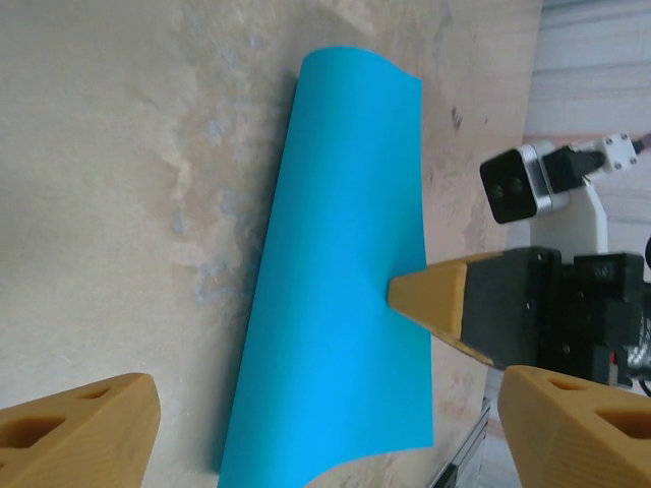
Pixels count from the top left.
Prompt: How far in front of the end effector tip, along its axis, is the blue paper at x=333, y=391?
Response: ~0.066m

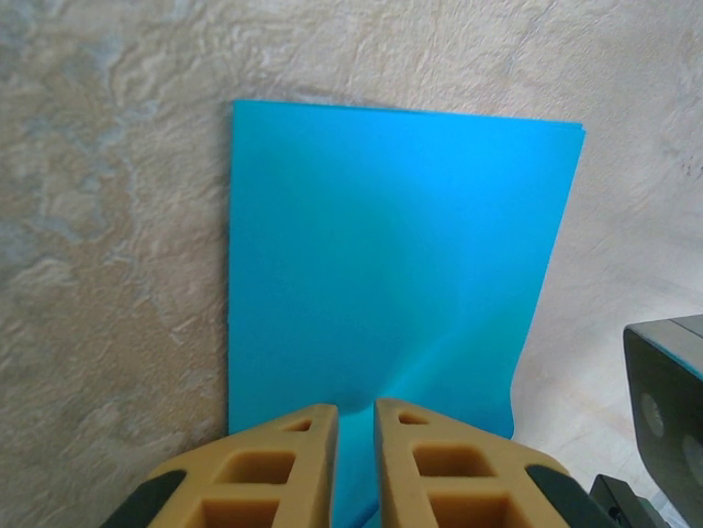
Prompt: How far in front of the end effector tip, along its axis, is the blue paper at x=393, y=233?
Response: ~0.007m

